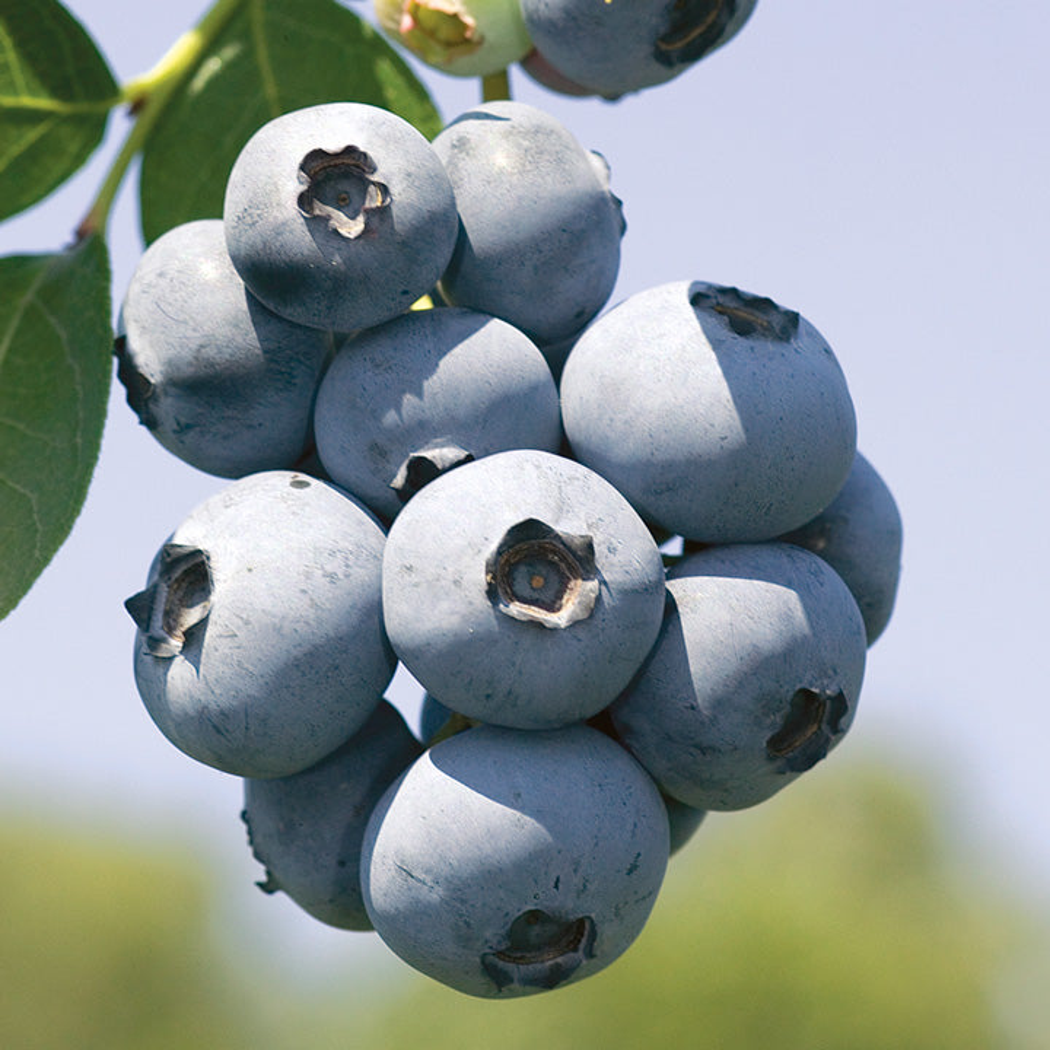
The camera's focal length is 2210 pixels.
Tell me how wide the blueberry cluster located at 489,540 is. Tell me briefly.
For the blueberry cluster located at 489,540, the width is 4.3 cm.
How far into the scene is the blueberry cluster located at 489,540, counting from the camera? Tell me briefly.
The blueberry cluster located at 489,540 is at a depth of 11.7 cm.
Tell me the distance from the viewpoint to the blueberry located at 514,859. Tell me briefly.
Seen from the camera, the blueberry located at 514,859 lies at a depth of 11.9 cm.
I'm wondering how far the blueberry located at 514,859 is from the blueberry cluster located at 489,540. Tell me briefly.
Straight-line distance, the blueberry cluster located at 489,540 to the blueberry located at 514,859: 1.7 cm.
